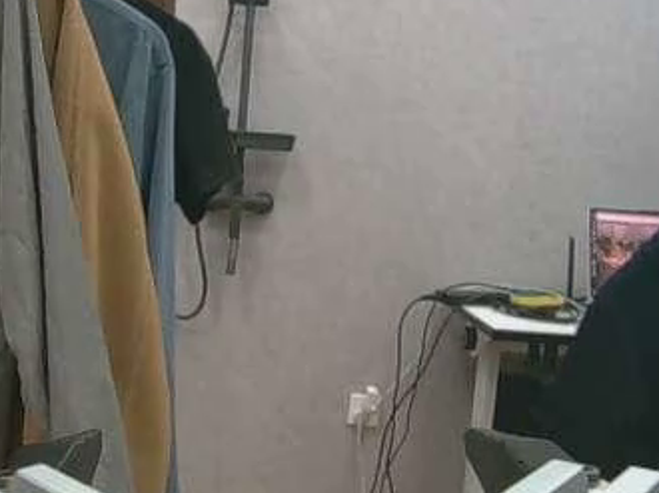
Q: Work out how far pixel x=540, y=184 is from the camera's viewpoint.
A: Maybe 2146 millimetres.
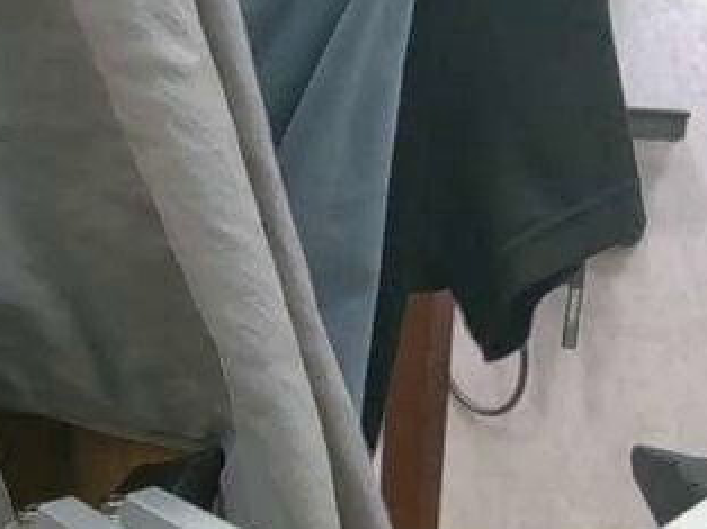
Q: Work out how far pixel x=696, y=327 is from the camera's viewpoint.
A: Maybe 1375 millimetres.
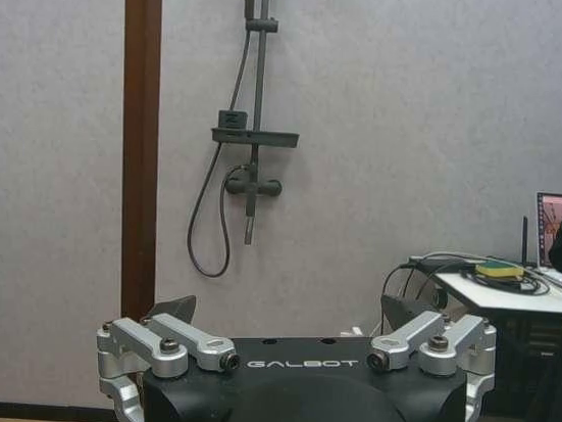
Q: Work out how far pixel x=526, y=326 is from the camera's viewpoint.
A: Maybe 971 millimetres.
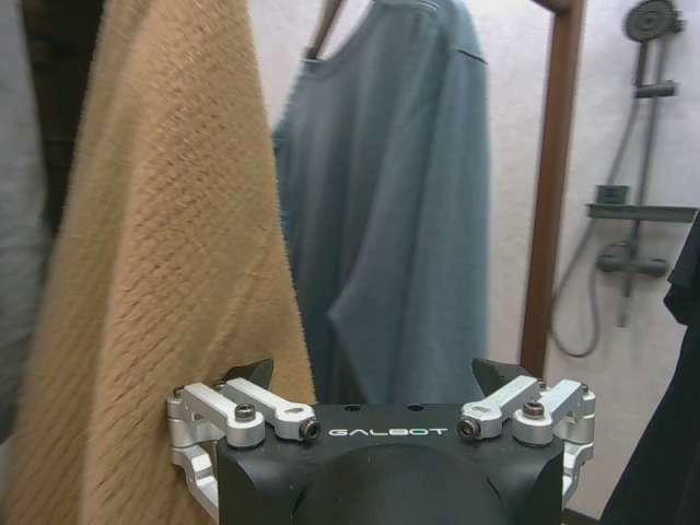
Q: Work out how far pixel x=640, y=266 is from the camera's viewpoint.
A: Maybe 921 millimetres.
